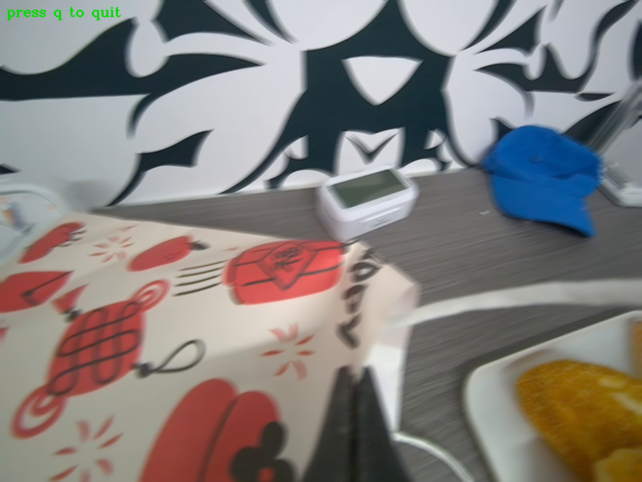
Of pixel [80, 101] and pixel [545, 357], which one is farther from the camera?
Pixel [80, 101].
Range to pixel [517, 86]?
About 17.3in from the camera.
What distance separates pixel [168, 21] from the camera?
Roughly 11.8in from the viewpoint.
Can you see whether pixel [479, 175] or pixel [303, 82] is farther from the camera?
Pixel [479, 175] sits farther back.
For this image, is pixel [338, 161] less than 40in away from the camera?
yes
